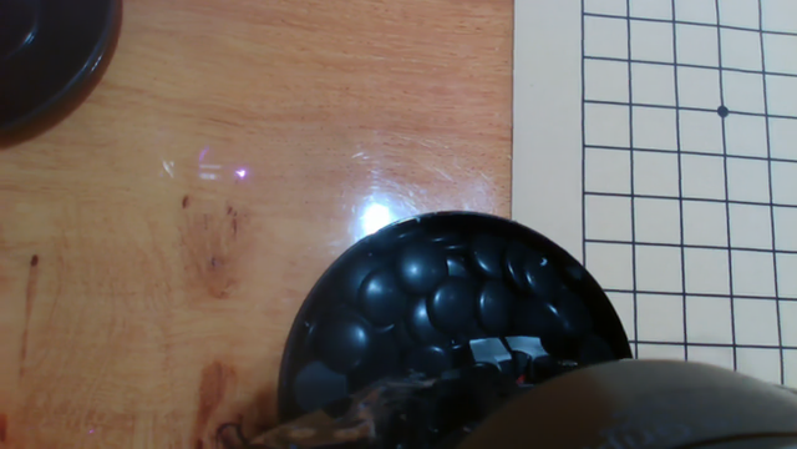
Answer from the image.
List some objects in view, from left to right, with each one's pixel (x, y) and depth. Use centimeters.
1. dark round lid: [52, 51]; 24.8 cm
2. black bowl: [414, 294]; 21.8 cm

